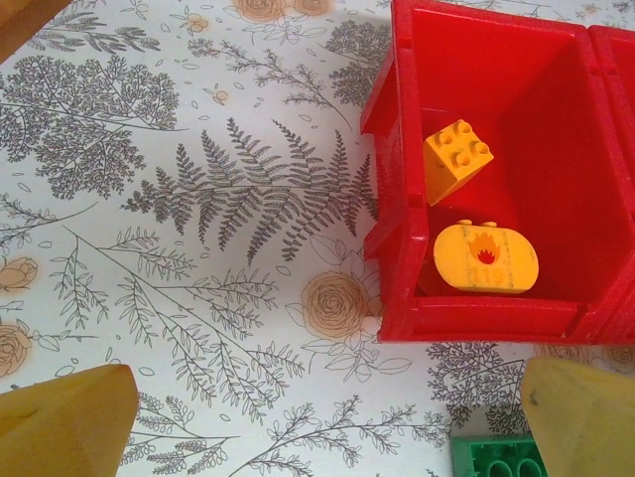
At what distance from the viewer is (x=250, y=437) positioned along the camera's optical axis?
0.20m

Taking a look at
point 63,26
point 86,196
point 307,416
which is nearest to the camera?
point 307,416

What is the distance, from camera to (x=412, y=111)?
183 mm

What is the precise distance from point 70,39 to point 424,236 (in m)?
0.27

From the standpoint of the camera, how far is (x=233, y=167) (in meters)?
0.25

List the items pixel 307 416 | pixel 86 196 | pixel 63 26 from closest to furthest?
pixel 307 416, pixel 86 196, pixel 63 26

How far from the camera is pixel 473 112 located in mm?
281

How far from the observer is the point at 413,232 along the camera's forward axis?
6.45 inches

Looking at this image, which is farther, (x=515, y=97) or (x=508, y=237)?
(x=515, y=97)

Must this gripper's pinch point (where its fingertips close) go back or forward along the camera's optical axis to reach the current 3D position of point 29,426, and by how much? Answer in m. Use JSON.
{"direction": "back", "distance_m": 0.029}

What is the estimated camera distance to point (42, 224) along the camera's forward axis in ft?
0.72

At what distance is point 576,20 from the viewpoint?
1.145 feet

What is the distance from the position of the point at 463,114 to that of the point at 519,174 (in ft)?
0.20

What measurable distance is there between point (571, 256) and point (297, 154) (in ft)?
0.57

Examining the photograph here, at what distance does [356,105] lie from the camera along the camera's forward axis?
0.916 feet

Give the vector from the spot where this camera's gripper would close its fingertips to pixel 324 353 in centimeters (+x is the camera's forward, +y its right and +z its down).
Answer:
(12.4, 0.0, 3.0)

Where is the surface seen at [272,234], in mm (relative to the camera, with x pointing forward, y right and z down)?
(237, -30, -3)

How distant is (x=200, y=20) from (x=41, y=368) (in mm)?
250

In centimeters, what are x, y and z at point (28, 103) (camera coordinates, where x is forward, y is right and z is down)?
(24.1, -18.5, -8.5)

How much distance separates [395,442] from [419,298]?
0.274 ft

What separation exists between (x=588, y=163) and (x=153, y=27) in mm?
296

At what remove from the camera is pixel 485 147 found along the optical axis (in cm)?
22.7

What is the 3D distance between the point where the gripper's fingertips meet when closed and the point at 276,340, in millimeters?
127

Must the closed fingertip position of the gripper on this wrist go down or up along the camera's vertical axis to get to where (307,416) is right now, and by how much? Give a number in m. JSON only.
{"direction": "down", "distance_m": 0.060}

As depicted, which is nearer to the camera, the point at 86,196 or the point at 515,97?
the point at 86,196

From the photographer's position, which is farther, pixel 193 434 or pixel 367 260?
pixel 367 260

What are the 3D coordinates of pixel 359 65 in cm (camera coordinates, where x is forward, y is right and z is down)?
(29.2, 2.9, -13.2)
